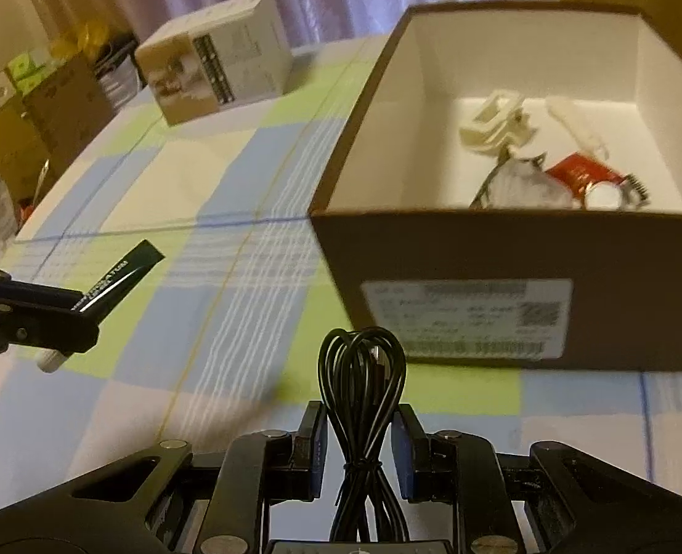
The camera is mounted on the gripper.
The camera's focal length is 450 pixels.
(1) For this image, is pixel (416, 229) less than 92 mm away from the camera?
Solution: nope
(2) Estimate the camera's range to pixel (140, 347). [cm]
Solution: Estimated at 34.1 cm.
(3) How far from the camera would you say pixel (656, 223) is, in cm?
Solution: Around 15.4 cm.
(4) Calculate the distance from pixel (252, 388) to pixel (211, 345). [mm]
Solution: The distance is about 56 mm.
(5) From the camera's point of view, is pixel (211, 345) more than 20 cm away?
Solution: yep
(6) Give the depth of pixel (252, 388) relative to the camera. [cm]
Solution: About 29.0 cm from the camera.
